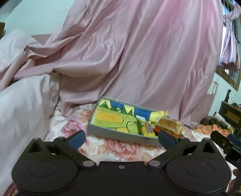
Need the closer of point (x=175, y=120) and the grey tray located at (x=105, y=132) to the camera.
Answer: The grey tray located at (x=105, y=132) is nearer the lens.
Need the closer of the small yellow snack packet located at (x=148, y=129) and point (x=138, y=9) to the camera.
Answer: The small yellow snack packet located at (x=148, y=129) is nearer the lens.
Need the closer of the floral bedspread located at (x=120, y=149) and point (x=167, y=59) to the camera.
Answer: The floral bedspread located at (x=120, y=149) is nearer the lens.
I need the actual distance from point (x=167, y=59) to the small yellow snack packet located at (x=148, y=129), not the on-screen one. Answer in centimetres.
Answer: About 42.0 centimetres apart.
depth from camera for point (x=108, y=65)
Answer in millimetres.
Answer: I'd say 456 millimetres.
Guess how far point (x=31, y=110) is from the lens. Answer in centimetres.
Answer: I'd say 20.9 centimetres.
